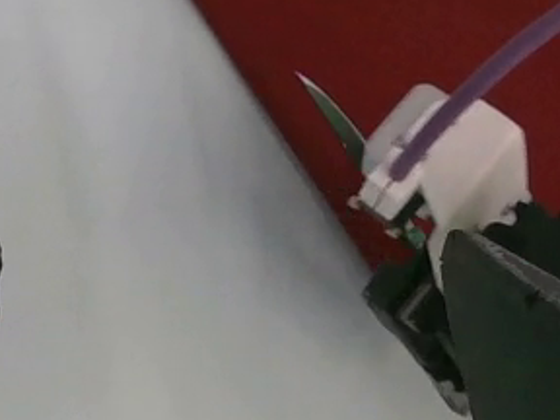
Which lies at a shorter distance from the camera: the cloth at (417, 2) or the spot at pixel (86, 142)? Going with the spot at pixel (86, 142).
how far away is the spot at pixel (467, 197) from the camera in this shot It's roughly 11.6 inches from the lens.
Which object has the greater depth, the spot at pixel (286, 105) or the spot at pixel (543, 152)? I think the spot at pixel (543, 152).
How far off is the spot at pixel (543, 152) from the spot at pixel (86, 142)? Straight line: 12.2 inches.
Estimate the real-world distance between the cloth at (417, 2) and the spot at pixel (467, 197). That's roughly 10.2 inches.
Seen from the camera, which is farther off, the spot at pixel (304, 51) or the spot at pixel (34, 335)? Probably the spot at pixel (304, 51).
